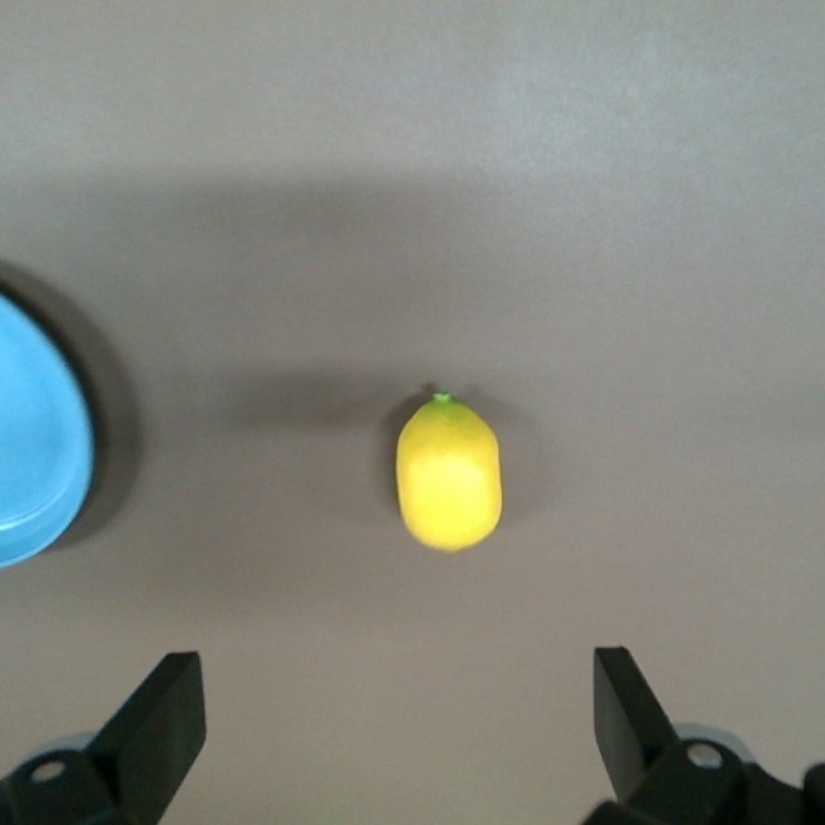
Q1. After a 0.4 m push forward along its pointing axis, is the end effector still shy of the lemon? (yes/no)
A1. No.

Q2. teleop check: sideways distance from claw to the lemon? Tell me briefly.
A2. 0.015 m to the right, roughly.

